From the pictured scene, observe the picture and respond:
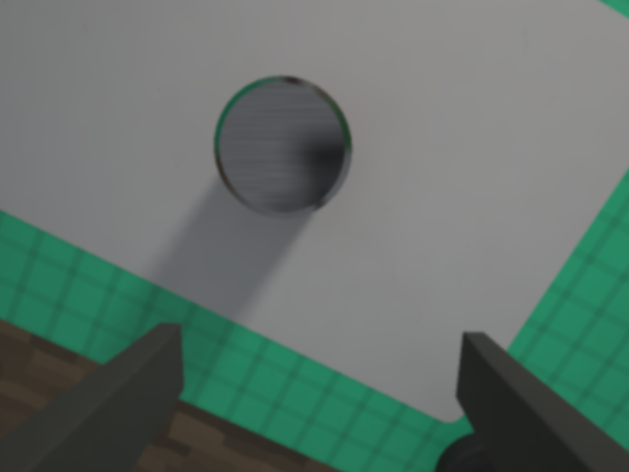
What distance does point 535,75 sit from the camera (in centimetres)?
32.4

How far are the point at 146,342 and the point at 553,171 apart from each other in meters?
0.331

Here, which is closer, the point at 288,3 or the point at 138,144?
the point at 288,3

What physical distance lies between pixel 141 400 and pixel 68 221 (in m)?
0.307

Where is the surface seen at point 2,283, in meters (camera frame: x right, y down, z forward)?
(-0.261, 0.041, 0.366)

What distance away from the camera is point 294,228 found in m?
0.349

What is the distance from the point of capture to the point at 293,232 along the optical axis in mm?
350

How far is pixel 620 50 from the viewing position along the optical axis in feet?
1.046

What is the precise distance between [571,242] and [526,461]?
313 mm

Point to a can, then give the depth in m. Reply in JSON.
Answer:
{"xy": [283, 146], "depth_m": 0.230}

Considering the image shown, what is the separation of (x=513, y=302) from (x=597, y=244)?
0.262 feet

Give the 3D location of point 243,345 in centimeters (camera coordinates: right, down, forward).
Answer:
(-6.1, 9.5, 36.9)

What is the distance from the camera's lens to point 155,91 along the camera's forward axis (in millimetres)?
335

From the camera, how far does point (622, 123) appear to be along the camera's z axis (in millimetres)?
327

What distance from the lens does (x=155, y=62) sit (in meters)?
0.331

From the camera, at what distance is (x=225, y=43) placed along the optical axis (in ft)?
1.073
